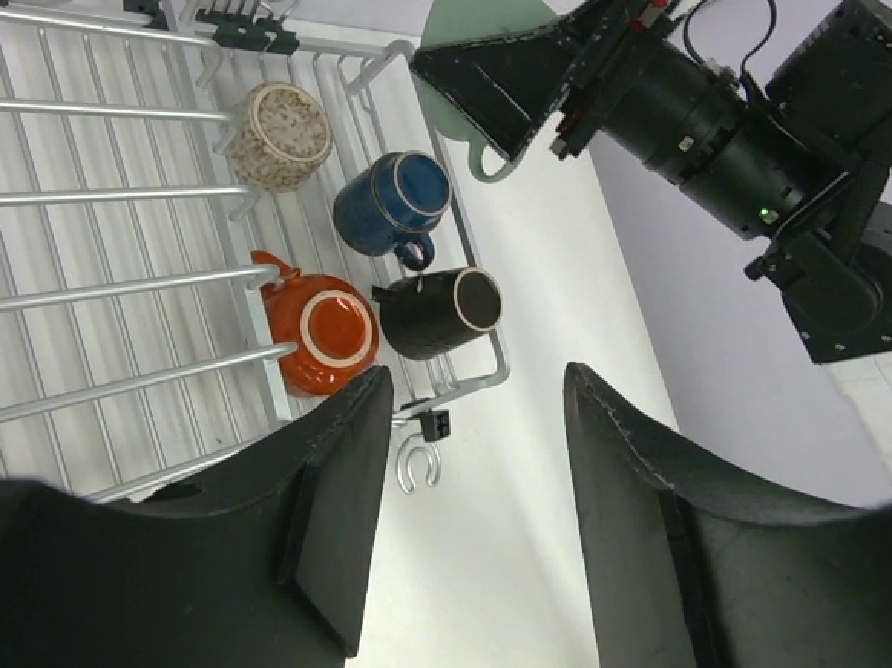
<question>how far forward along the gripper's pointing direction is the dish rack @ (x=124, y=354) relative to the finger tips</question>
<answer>5.5 in</answer>
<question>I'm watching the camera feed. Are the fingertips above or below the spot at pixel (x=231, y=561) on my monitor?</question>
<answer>Above</answer>
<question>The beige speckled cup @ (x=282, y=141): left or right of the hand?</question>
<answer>Left</answer>
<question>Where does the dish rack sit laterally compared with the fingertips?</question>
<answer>Left 9.0 in</answer>
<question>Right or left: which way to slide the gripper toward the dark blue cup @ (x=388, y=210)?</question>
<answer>Left</answer>
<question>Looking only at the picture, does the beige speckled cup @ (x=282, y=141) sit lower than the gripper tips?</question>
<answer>No</answer>
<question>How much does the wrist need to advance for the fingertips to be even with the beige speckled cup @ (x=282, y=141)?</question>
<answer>10.5 in</answer>
